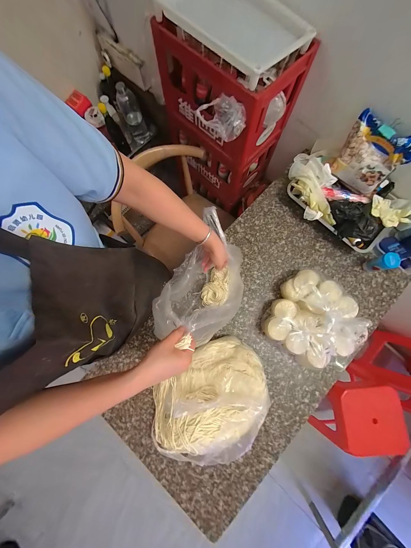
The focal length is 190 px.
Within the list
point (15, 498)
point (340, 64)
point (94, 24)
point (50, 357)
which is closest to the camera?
point (50, 357)

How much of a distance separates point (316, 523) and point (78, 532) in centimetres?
143.9

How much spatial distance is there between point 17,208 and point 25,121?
7.5 cm

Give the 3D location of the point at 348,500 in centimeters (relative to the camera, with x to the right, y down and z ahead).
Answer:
(87.0, 137.7, 114.8)

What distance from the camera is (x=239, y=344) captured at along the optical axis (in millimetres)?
569

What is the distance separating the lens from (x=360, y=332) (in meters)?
0.543

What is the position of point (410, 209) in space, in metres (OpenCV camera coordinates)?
(0.662, -0.209, 0.611)

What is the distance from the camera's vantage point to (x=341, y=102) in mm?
736

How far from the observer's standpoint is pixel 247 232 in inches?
27.26

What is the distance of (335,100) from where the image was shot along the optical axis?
2.411 feet

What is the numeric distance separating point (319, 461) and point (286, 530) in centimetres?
41.8

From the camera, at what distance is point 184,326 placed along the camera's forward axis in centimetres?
37.7

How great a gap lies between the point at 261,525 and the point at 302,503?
302 mm

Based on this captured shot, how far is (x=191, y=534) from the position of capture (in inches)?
46.50

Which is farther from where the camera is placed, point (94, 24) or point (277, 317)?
point (94, 24)

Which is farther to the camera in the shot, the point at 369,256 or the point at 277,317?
the point at 369,256

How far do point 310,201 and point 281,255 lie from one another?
210 mm

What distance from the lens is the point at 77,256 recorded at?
0.236 m

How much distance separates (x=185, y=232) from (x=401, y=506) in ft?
6.866

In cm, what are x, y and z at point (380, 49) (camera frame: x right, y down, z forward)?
(49.2, -63.2, 53.2)

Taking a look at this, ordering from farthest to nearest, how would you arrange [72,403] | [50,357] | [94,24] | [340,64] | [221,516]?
[94,24], [340,64], [221,516], [72,403], [50,357]

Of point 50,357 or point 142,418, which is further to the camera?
point 142,418

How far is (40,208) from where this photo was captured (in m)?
0.194
